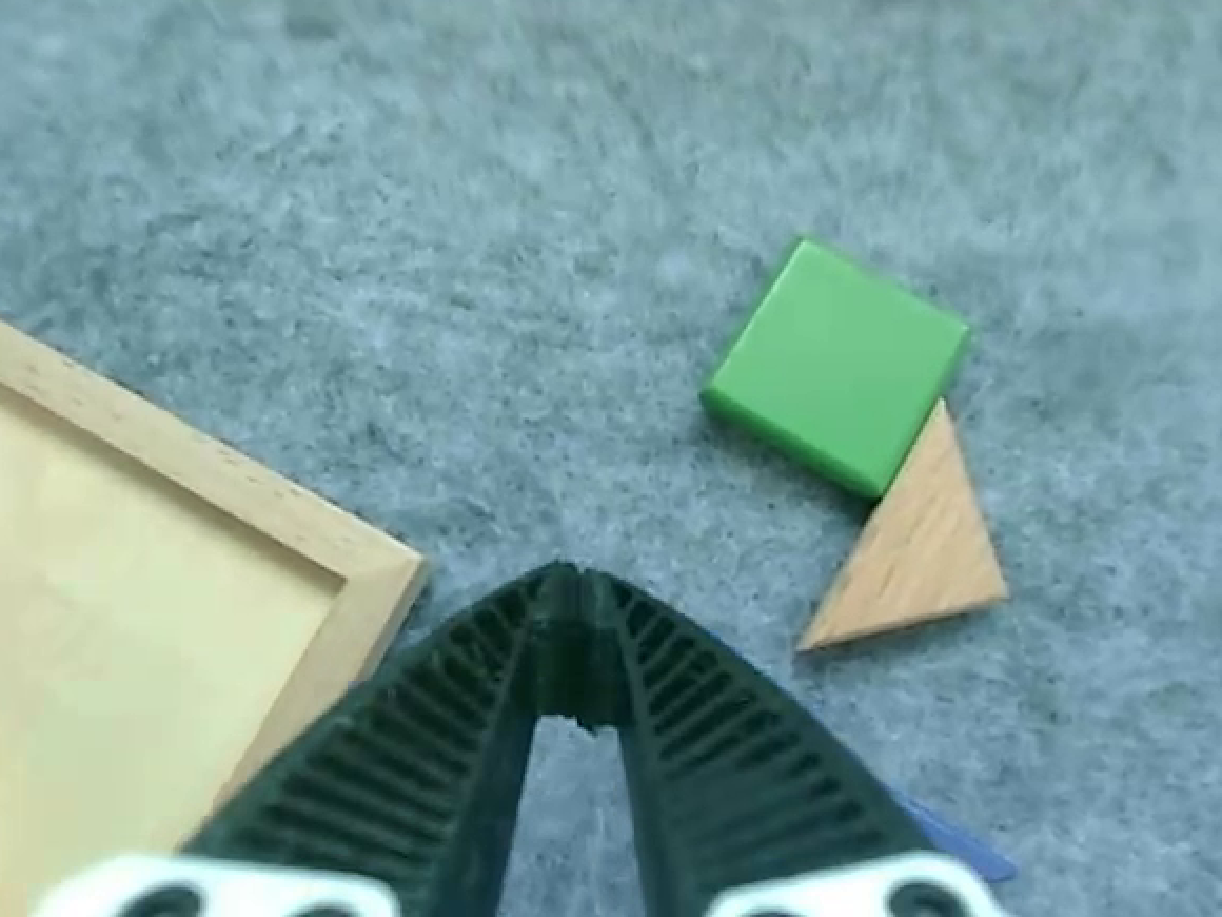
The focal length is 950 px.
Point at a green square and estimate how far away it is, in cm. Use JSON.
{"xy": [839, 367], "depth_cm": 16.4}
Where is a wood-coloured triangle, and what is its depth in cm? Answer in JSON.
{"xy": [917, 540], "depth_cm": 15.6}
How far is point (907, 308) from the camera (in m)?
0.166
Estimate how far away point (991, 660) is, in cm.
16.0
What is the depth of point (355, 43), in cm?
19.6
